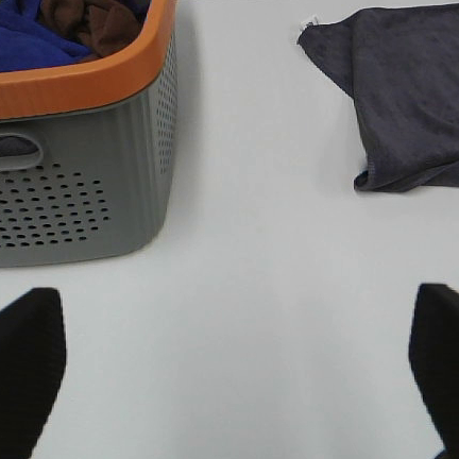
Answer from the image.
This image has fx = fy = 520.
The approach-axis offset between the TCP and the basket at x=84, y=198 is 9.0 inches.
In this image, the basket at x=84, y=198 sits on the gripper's left.
